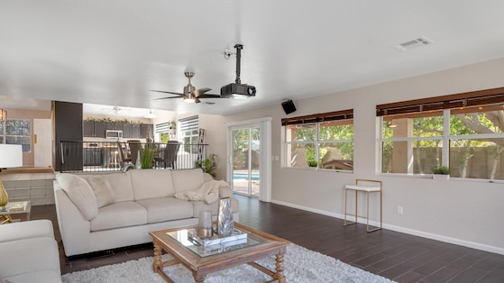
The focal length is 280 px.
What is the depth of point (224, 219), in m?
2.551
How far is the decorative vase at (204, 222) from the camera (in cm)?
256.4
